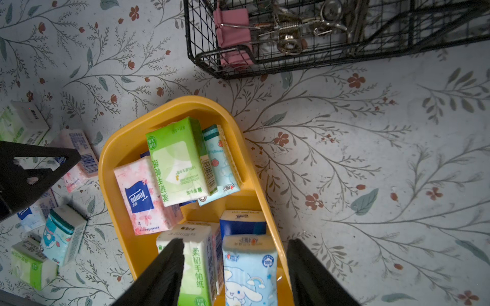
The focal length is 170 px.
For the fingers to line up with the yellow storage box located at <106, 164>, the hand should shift 5.7 inches left.
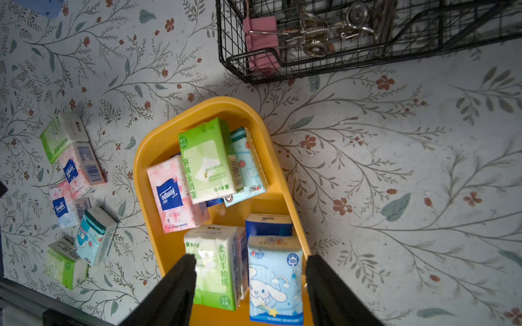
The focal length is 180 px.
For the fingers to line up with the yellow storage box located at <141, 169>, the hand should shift 5.3 inches left.
